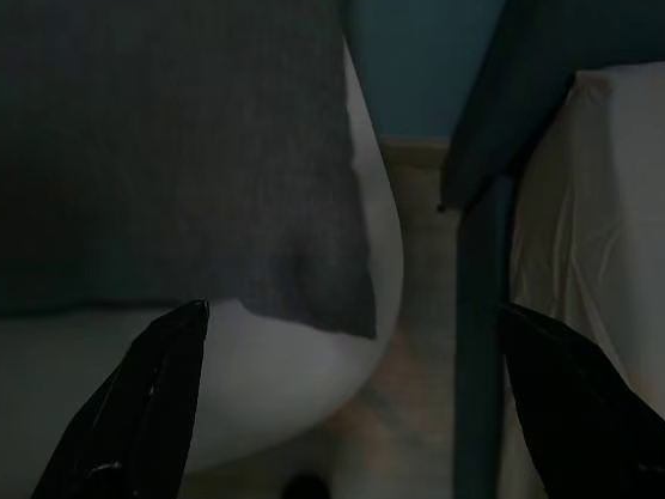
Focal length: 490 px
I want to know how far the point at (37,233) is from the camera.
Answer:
about 24.0 cm
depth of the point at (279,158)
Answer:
about 24.7 cm
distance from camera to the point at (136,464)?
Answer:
about 6.6 cm
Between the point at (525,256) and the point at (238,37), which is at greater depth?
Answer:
the point at (525,256)
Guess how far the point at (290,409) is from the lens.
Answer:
about 30.1 cm
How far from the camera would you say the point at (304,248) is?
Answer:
about 24.9 cm
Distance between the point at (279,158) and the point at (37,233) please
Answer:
about 13.1 cm
